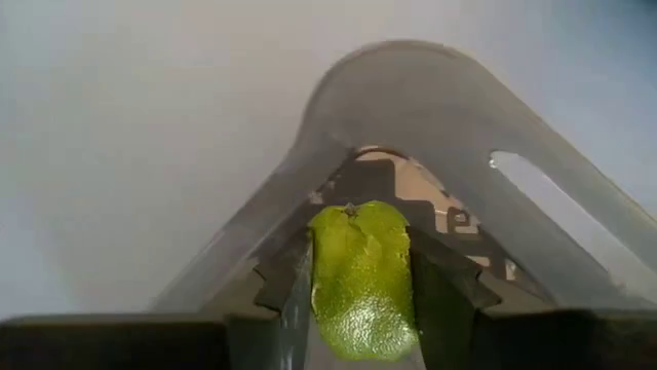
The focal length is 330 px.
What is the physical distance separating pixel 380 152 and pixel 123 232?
0.14 m

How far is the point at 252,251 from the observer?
15.5 cm

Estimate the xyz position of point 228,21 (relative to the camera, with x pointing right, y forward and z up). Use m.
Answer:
(-0.049, 0.162, 0.079)

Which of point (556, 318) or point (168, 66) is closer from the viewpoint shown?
point (556, 318)

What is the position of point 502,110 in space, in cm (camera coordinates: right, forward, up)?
(7.6, 14.6, 3.3)

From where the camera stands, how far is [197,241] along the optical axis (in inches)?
6.51

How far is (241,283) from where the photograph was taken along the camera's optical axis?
6.8cm

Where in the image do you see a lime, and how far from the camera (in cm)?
(358, 280), 9.3 cm

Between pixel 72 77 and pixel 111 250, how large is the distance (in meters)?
0.09

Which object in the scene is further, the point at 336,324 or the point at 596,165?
the point at 596,165

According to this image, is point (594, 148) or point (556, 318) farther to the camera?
point (594, 148)

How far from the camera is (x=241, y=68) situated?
0.16 meters

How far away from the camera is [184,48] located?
0.17 m

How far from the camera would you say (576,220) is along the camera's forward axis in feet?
0.47

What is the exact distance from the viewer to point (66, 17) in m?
0.17

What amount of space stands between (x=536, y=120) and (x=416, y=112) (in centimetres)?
5.2

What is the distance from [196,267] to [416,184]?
0.370 feet

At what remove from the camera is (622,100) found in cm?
14.1
